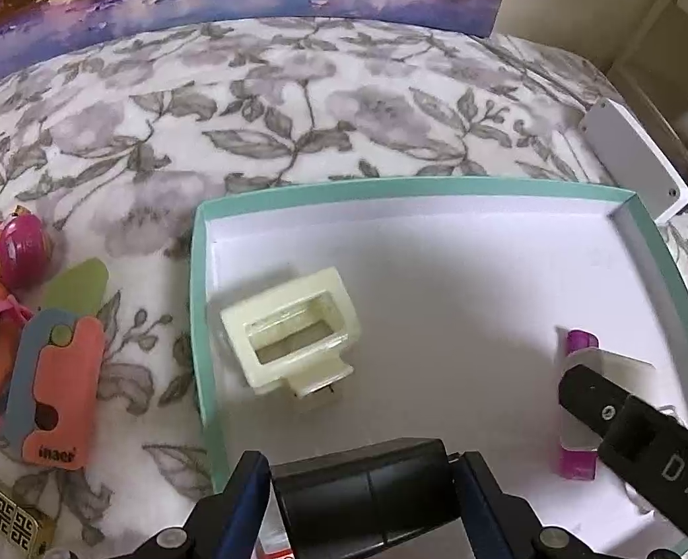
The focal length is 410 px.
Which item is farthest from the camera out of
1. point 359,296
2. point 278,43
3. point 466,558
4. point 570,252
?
point 278,43

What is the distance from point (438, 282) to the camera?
206mm

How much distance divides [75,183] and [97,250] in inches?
2.53

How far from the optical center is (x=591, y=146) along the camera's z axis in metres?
0.306

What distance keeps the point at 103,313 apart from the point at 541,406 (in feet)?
0.745

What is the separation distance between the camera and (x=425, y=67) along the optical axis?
0.317 m

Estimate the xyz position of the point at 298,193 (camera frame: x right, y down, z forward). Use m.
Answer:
(-0.022, -0.042, 0.191)

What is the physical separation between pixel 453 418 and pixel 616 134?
28.7 cm

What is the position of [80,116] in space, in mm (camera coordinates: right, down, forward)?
(-191, -130, 236)

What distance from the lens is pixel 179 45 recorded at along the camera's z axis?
0.306 metres

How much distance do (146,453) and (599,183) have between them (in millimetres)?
363

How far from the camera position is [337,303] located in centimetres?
16.2

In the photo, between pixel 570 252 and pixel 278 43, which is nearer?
pixel 570 252

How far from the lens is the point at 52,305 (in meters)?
0.155

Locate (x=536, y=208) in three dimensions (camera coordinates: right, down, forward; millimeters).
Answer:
(123, -50, 240)

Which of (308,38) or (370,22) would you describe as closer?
(308,38)

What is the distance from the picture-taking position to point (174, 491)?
0.144 metres

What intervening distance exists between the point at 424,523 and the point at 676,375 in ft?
0.762

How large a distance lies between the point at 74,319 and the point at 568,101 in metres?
0.443

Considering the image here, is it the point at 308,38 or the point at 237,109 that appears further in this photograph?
the point at 308,38

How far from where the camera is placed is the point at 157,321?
0.181 m

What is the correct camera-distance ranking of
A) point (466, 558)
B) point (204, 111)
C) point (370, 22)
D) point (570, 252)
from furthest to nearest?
point (370, 22), point (204, 111), point (570, 252), point (466, 558)

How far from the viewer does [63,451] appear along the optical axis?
128mm
